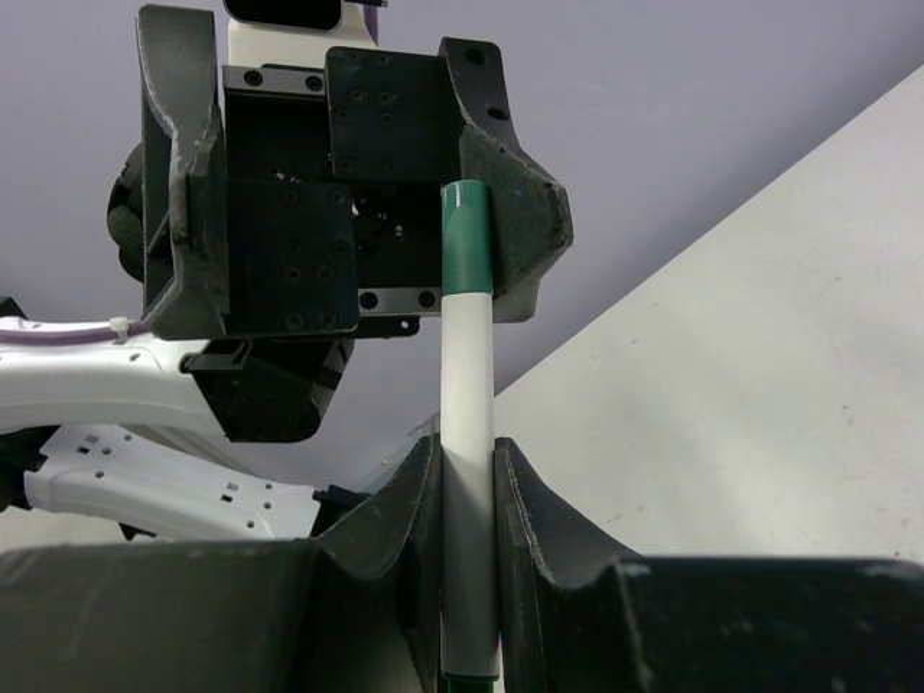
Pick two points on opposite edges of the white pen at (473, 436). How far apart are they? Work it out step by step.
Physical size ≈ 1.2 cm
Endpoints: (441, 436), (492, 436)
Size in pixels = 492 − 441 = 51 px
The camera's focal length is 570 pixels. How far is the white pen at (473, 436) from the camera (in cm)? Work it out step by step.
Depth = focal length × physical size / size in pixels = 570 × 1.2 / 51 = 13.4 cm
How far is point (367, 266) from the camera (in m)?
0.20
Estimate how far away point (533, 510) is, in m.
0.09
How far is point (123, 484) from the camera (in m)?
0.39
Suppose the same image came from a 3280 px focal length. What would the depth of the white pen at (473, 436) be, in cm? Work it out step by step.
Depth = focal length × physical size / size in pixels = 3280 × 1.2 / 51 = 77.2 cm
